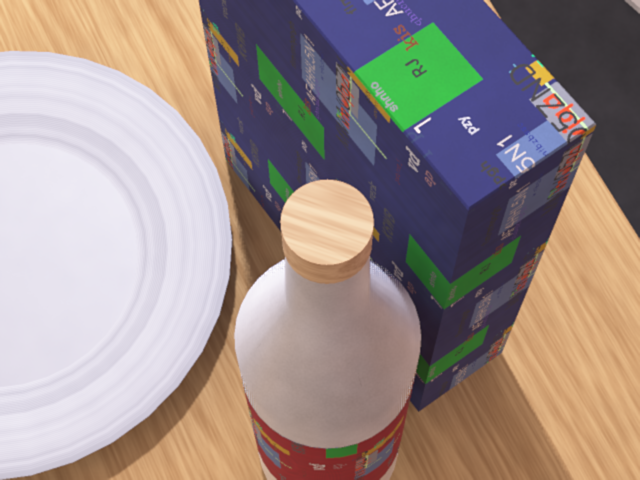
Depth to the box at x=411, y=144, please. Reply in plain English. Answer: From the viewpoint of this photo, the box at x=411, y=144 is 45.1cm away.
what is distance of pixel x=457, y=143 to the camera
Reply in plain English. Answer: Pixel x=457, y=143 appears at a camera distance of 44.9cm.
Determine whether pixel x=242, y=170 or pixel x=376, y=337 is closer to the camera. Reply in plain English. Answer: Of the two, pixel x=242, y=170 and pixel x=376, y=337, the one nearest the camera is pixel x=376, y=337.
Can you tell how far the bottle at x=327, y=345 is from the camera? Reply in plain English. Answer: In camera coordinates, the bottle at x=327, y=345 has a depth of 46.1cm.
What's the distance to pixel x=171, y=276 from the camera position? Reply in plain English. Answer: The depth at pixel x=171, y=276 is 70.8cm.
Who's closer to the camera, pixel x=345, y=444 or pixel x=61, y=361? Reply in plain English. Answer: Of pixel x=345, y=444 and pixel x=61, y=361, the lower depth value goes to pixel x=345, y=444.
